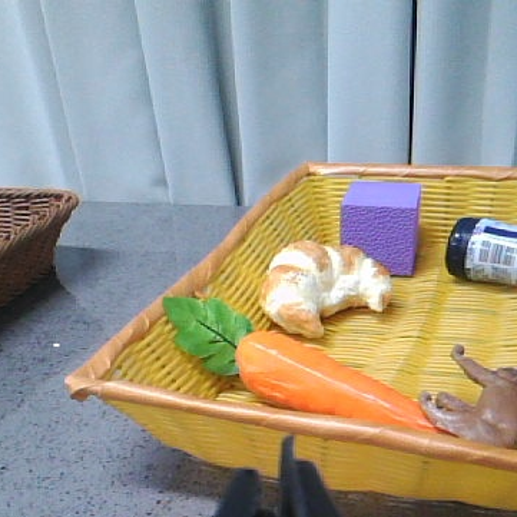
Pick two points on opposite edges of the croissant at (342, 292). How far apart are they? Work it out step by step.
Real size: about 9.4 cm
Endpoints: (263, 283), (389, 298)
Apparent size = sqrt((389 - 263)^2 + (298 - 283)^2) = 127 px
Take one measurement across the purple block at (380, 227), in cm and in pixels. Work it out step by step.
Real size: about 6.1 cm
Endpoints: (342, 225), (419, 229)
Apparent size = sqrt((419 - 342)^2 + (229 - 225)^2) = 77 px
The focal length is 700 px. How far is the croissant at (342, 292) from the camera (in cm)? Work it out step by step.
Depth = focal length * real size / apparent size = 700 * 9.4 / 127 = 51.8 cm
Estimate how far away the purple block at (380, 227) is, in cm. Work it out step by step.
Depth = focal length * real size / apparent size = 700 * 6.1 / 77 = 55.5 cm
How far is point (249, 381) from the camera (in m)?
0.421
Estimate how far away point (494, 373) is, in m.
0.393
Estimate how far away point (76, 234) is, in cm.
76.5
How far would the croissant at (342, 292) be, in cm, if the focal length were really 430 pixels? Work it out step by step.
Depth = focal length * real size / apparent size = 430 * 9.4 / 127 = 31.8 cm
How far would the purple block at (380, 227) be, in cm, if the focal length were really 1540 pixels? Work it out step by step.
Depth = focal length * real size / apparent size = 1540 * 6.1 / 77 = 122.0 cm
